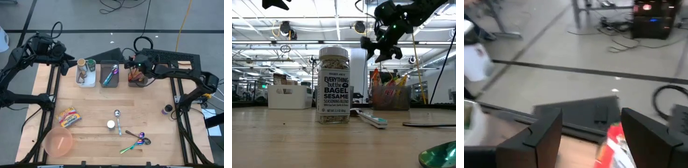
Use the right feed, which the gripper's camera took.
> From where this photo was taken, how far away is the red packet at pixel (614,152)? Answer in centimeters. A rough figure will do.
15 cm
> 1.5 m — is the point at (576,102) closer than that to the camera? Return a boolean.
True
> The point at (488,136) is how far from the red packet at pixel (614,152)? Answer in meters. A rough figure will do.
0.26 m
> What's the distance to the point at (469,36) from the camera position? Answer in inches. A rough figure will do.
67 in
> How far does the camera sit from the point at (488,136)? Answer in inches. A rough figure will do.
12 in
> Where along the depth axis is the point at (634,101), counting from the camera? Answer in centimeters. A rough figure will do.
140 cm
